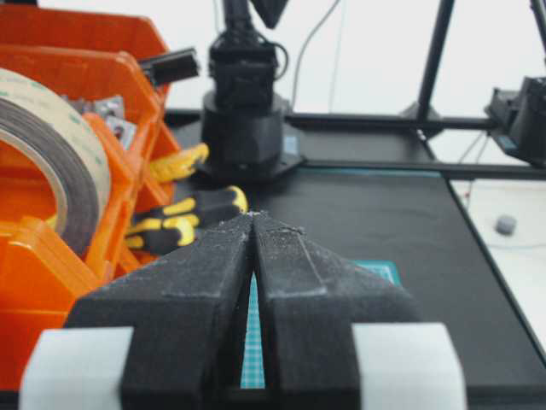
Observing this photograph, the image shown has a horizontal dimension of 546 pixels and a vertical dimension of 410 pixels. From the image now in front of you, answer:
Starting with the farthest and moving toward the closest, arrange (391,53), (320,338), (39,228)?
(391,53)
(39,228)
(320,338)

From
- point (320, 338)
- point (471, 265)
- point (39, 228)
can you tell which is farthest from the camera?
point (471, 265)

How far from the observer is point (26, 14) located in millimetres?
463

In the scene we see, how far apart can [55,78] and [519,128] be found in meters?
0.753

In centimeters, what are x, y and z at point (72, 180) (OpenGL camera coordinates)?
(-9.1, 1.0, -25.9)

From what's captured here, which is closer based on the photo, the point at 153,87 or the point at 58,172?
the point at 58,172

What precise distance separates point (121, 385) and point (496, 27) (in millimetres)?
1954

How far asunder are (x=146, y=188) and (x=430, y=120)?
674 millimetres

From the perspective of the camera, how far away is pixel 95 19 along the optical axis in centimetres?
46.9

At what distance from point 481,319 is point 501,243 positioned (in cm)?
148.9

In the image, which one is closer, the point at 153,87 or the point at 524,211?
the point at 153,87

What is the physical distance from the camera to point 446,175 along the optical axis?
2.759 ft

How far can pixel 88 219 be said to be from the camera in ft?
0.894

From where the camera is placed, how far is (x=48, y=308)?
0.235m

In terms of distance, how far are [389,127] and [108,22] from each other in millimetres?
612

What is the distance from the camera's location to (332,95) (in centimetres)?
185.0

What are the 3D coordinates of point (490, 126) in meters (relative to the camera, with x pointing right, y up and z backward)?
(0.418, 0.137, -0.990)

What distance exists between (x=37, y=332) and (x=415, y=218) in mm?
587

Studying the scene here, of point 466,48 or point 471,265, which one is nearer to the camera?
point 471,265

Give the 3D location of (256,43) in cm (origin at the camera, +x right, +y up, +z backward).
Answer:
(-0.8, 20.7, -70.9)

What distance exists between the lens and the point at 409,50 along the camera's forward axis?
178.7 cm

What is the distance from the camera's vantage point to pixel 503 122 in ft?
3.138

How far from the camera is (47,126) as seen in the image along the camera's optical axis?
0.799 ft
